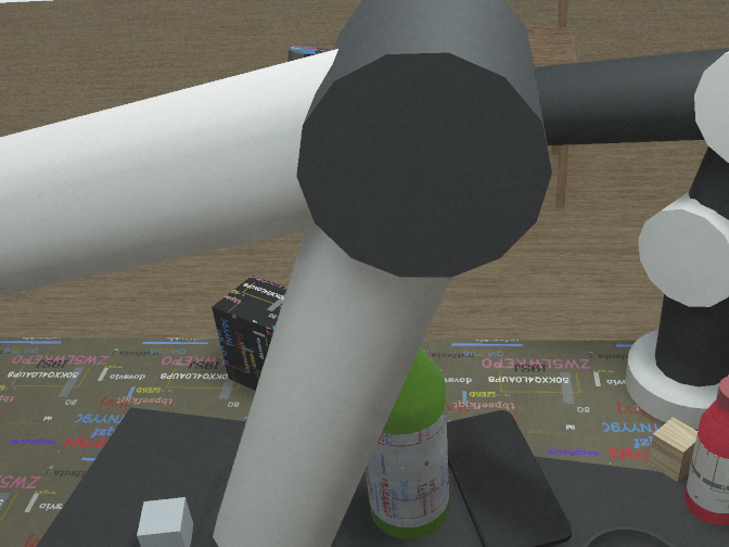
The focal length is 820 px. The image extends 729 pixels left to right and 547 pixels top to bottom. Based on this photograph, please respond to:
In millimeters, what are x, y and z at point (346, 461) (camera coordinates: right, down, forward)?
(-9, 90, 392)

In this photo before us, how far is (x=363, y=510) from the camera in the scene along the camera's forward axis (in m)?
0.72

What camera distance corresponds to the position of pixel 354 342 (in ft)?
1.12

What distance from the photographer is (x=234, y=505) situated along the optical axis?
429mm

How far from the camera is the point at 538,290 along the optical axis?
7.432 feet

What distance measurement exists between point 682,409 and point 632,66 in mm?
317

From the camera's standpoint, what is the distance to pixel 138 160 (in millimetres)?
311

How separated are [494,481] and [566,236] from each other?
6.074 feet

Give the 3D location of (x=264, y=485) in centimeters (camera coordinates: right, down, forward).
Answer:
(-4.9, 10.4, 40.5)

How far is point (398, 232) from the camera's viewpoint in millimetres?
292

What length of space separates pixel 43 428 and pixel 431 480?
1.381 feet

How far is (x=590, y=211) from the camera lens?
8.488 feet

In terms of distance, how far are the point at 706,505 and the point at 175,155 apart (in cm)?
55.4

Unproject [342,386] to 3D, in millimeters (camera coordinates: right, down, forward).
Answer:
(-10, 49, 356)

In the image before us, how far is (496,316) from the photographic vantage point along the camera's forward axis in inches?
86.05

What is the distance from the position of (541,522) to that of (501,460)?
74 mm

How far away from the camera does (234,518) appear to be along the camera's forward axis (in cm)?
43.1

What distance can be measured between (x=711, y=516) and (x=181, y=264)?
205.4 centimetres
